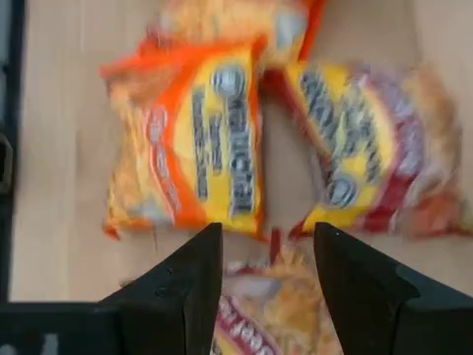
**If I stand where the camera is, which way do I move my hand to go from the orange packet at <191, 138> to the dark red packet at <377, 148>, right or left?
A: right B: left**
A

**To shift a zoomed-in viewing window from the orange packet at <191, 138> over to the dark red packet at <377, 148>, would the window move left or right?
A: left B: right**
B

